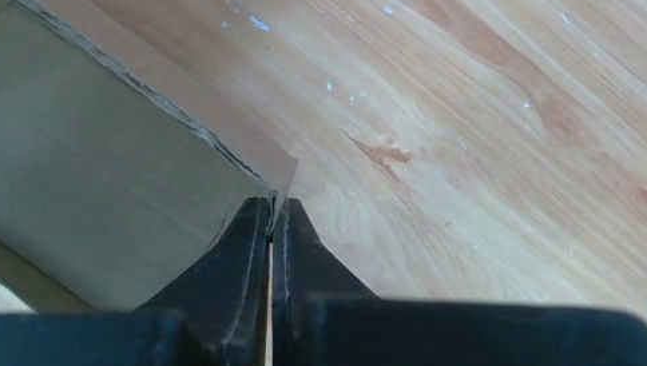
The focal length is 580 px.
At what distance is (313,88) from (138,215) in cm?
8.6

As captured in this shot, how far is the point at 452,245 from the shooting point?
23.9 centimetres

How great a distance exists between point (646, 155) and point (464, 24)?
0.093m

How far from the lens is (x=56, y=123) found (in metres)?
0.216

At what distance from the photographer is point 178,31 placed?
22.3 centimetres

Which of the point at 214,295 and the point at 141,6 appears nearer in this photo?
the point at 214,295

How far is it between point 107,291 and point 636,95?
231 millimetres

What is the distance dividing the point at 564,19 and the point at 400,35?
0.231 ft

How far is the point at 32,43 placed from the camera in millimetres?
212

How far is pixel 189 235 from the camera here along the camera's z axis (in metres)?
0.225

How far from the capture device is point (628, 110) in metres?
0.250

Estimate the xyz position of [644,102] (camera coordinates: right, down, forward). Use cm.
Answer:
(13.3, -3.4, 25.1)

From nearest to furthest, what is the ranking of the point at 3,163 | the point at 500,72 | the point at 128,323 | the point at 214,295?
the point at 128,323, the point at 214,295, the point at 3,163, the point at 500,72

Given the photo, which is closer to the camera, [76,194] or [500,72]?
[76,194]

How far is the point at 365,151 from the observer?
0.768 feet

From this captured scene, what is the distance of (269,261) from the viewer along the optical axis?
0.341 feet

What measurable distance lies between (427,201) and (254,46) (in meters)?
0.094

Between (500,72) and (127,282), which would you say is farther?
(500,72)

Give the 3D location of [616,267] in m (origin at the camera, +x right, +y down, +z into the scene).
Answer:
(0.119, 0.034, 0.249)

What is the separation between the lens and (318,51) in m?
0.231

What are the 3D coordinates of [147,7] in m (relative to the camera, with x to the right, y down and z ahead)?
(-0.071, -0.071, 0.221)

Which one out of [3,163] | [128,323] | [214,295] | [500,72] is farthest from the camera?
[500,72]

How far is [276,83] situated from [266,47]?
1.5 centimetres
